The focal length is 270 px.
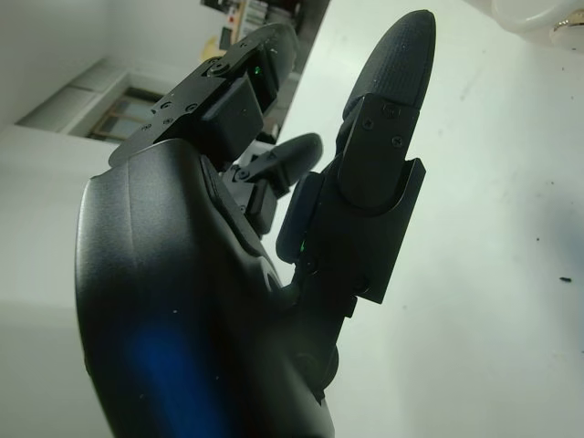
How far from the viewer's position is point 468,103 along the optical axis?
21.0cm

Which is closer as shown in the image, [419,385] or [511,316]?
[511,316]

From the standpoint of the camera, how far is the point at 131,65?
11.034ft

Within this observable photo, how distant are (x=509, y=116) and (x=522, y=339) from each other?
13.7cm

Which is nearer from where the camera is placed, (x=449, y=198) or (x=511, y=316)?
(x=511, y=316)

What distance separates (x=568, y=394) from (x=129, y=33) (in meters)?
4.290

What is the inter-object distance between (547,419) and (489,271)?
7.8 centimetres

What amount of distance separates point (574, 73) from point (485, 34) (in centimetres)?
8.4

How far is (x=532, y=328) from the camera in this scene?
14.2 centimetres

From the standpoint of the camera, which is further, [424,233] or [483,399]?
[424,233]

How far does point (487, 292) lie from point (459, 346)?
42 millimetres

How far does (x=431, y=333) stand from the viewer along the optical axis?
0.203 metres

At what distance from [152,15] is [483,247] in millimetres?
4040

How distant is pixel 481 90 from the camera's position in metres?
0.200

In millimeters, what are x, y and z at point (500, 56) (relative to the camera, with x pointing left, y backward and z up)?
(-152, -188, 110)

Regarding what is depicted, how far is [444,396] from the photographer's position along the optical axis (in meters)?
0.183

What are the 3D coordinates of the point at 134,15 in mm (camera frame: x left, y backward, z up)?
(1740, -3105, 2274)

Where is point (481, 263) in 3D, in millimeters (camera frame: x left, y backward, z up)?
(-128, -176, -33)

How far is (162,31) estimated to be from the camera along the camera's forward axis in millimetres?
3142

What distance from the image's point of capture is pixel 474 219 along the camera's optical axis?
0.186m

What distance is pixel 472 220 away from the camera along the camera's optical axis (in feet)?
0.616
